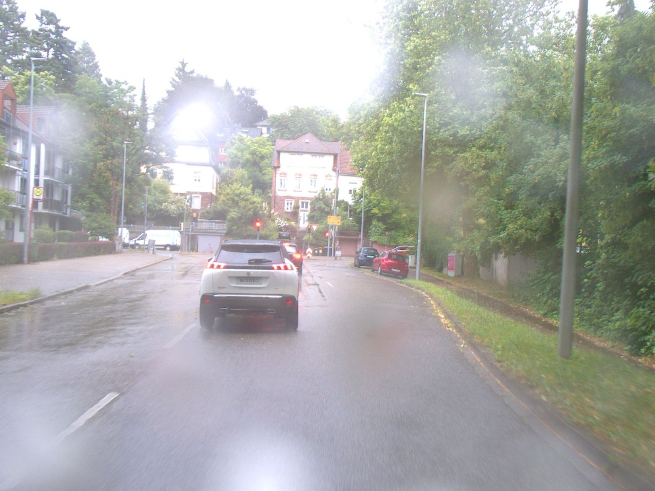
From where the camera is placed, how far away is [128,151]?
203 ft

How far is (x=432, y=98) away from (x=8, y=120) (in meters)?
33.0

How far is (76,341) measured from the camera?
10027 millimetres

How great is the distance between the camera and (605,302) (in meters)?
23.6

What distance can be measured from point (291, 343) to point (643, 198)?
1601cm

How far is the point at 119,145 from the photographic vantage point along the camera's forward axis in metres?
56.6

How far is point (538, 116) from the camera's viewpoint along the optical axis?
2931 centimetres

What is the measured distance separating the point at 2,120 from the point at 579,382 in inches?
1992

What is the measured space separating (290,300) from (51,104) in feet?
212

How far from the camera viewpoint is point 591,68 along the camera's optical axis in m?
8.09

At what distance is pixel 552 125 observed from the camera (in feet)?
93.5

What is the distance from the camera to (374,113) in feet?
155

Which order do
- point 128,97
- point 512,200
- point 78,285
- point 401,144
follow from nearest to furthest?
point 78,285 → point 512,200 → point 401,144 → point 128,97

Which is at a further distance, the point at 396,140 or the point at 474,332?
the point at 396,140

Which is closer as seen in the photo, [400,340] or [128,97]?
[400,340]

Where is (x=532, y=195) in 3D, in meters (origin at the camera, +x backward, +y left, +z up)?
(-31.08, -9.36, 2.17)

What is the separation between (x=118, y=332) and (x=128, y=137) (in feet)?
170

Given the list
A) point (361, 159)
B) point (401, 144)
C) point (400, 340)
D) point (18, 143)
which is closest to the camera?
point (400, 340)

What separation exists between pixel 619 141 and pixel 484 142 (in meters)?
9.50

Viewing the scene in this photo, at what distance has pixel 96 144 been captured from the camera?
189 ft

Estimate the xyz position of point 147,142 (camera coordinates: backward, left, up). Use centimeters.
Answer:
(-5992, 1591, 865)

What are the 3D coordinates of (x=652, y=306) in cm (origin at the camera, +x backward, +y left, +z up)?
(-2062, -980, -176)

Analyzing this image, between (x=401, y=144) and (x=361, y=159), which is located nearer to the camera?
(x=401, y=144)
